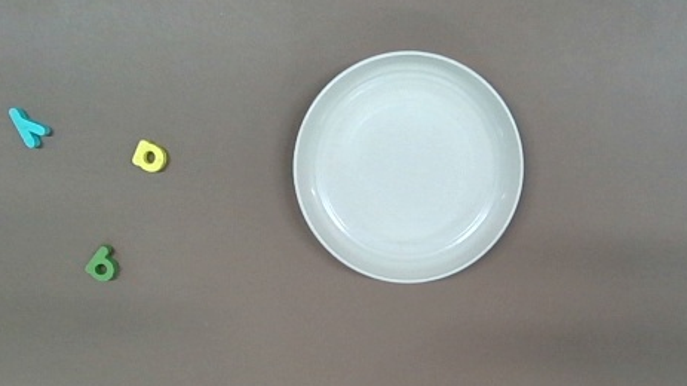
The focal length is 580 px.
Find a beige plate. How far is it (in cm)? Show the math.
Location: (408, 167)
Edges: (293, 167), (523, 167)
Size in pixels = 523 - 293 = 230 px
Physical size ≈ 19.9 cm
Distance from the camera = focal length × physical size / size in pixels = 580 × 19.9 / 230 = 50.2 cm
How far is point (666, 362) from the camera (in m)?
0.578
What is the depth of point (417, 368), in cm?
57.9
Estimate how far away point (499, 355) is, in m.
0.575
